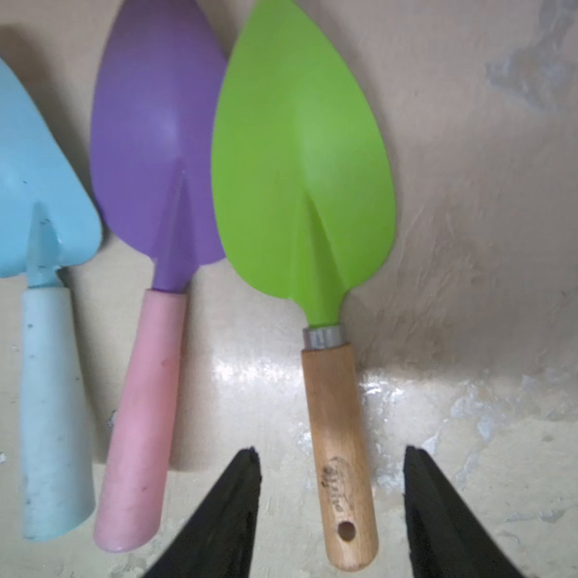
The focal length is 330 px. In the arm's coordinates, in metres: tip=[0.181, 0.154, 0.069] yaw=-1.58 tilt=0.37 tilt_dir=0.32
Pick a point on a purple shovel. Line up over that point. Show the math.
Purple shovel: pixel (158, 136)
Where the gripper would land: (342, 412)
Gap right in the image ≈ -0.081 m
Gap up in the image ≈ 0.104 m
Image right, in the arm's axes = (cos(yaw), sin(yaw)) = (cos(-1.58), sin(-1.58)) = (-0.009, -1.000)
Image up, in the arm's axes = (-sin(yaw), cos(yaw)) = (1.000, -0.009)
Move = gap right × image right + gap up × image up = -0.081 × (-0.009, -1.000) + 0.104 × (1.000, -0.009) = (0.105, 0.080) m
Target = tip + move = (0.181, 0.154) + (0.105, 0.080) = (0.286, 0.234) m
Length of the move = √(0.105² + 0.080²) = 0.132 m
Lined up before the move (within 0.02 m)? 0.132 ≥ 0.02, so no
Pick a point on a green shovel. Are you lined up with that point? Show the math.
Green shovel: pixel (302, 164)
Where the gripper would land: (342, 412)
Gap right in the image ≈ -0.019 m
Gap up in the image ≈ 0.092 m
Image right, in the arm's axes = (cos(yaw), sin(yaw)) = (cos(-1.58), sin(-1.58)) = (-0.009, -1.000)
Image up, in the arm's axes = (-sin(yaw), cos(yaw)) = (1.000, -0.009)
Move = gap right × image right + gap up × image up = -0.019 × (-0.009, -1.000) + 0.092 × (1.000, -0.009) = (0.092, 0.018) m
Target = tip + move = (0.181, 0.154) + (0.092, 0.018) = (0.273, 0.172) m
Length of the move = √(0.092² + 0.018²) = 0.094 m
Lined up (within 0.02 m)? 0.094 ≥ 0.02, so no
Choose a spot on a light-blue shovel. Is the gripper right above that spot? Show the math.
Light-blue shovel: pixel (4, 160)
Where the gripper would land: (342, 412)
Gap right in the image ≈ -0.157 m
Gap up in the image ≈ 0.097 m
Image right, in the arm's axes = (cos(yaw), sin(yaw)) = (cos(-1.58), sin(-1.58)) = (-0.009, -1.000)
Image up, in the arm's axes = (-sin(yaw), cos(yaw)) = (1.000, -0.009)
Move = gap right × image right + gap up × image up = -0.157 × (-0.009, -1.000) + 0.097 × (1.000, -0.009) = (0.098, 0.156) m
Target = tip + move = (0.181, 0.154) + (0.098, 0.156) = (0.279, 0.310) m
Length of the move = √(0.098² + 0.156²) = 0.184 m
Lined up (within 0.02 m)? 0.184 ≥ 0.02, so no
